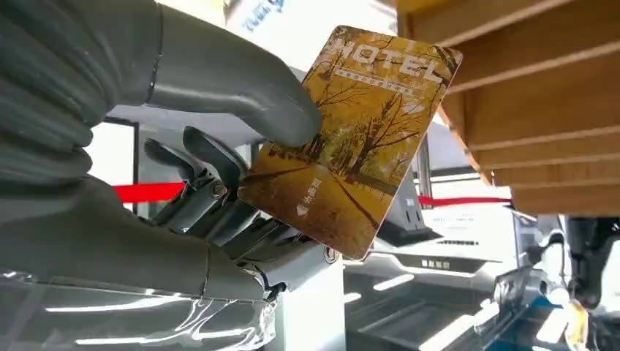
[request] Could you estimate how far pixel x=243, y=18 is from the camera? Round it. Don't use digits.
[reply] nineteen centimetres
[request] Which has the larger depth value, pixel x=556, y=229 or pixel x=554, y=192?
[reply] pixel x=556, y=229
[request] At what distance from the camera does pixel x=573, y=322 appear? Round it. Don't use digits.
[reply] one hundred sixty centimetres
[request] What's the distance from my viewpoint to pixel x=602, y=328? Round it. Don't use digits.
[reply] one hundred sixty-two centimetres
